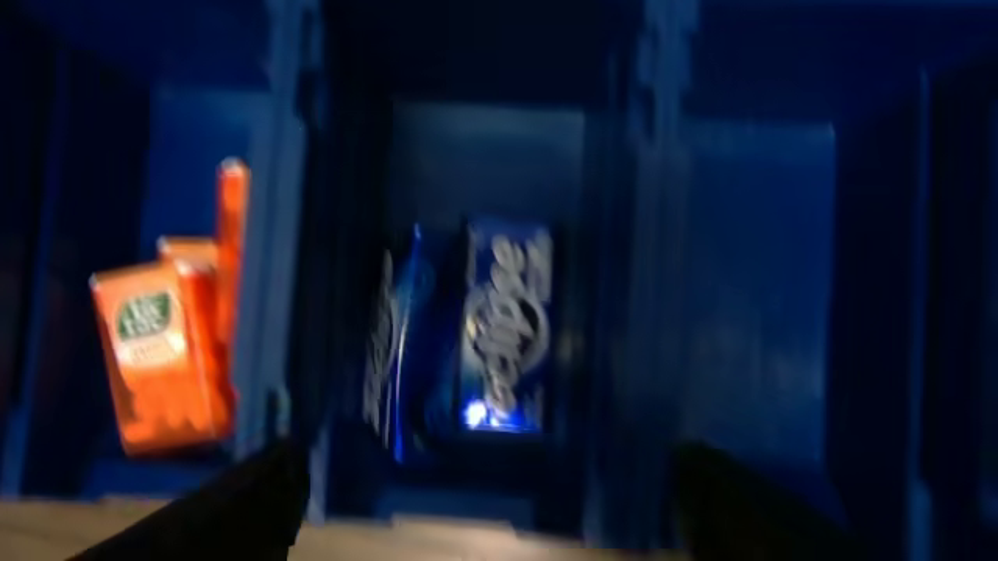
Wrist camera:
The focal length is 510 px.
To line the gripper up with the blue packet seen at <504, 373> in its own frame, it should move 1 millimeter to the right and 39 millimeters down.
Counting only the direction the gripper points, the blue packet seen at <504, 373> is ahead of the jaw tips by 71 millimeters.
